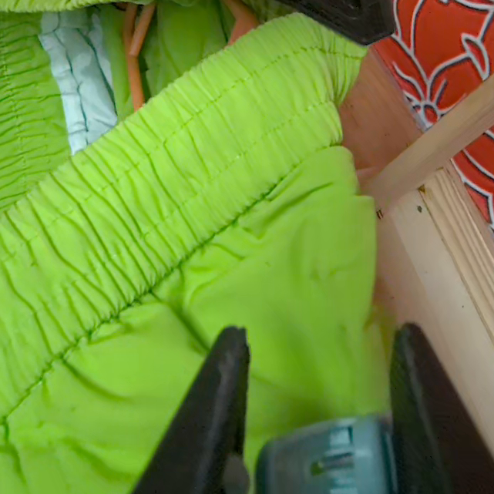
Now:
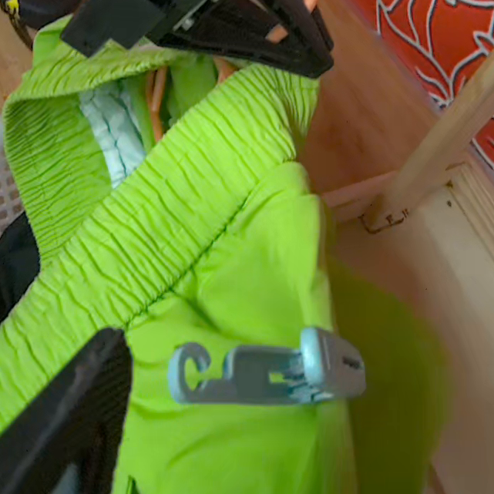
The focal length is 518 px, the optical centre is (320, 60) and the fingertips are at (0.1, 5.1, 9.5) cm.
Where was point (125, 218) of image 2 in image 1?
[100, 186]
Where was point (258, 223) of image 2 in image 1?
[289, 221]
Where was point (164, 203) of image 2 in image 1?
[157, 174]
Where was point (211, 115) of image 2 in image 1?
[237, 68]
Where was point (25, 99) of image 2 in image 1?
out of view
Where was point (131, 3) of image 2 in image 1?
out of view
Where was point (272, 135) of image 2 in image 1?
[316, 108]
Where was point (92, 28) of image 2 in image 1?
out of view
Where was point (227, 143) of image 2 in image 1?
[257, 109]
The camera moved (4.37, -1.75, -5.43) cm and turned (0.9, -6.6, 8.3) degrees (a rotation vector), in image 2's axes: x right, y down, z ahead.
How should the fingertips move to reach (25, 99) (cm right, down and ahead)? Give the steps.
Match in image 1: out of view, so can't triangulate
Estimated depth ≈ 29.9 cm
Right of the camera = (x - centre x) * depth / focal length = (25 - 320) * 29.9 / 518 = -17.0 cm
Down from the camera = (y - centre y) * depth / focal length = (99 - 60) * 29.9 / 518 = 2.3 cm
Offset = (right, down, depth) - fingertips = (-17.0, 2.3, 29.9) - (0.1, 5.1, 9.5) = (-17.1, -2.8, 20.4) cm
Would closing now pinch that exact spot? no
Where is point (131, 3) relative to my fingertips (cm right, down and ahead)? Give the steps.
Match in image 1: out of view, so can't triangulate
Estimated depth ≈ 17.3 cm
Right of the camera = (x - centre x) * depth / focal length = (131 - 320) * 17.3 / 518 = -6.3 cm
Down from the camera = (y - centre y) * depth / focal length = (3 - 60) * 17.3 / 518 = -1.9 cm
Offset = (right, down, depth) - fingertips = (-6.3, -1.9, 17.3) - (0.1, 5.1, 9.5) = (-6.4, -7.0, 7.8) cm
Would closing now pinch that exact spot? no
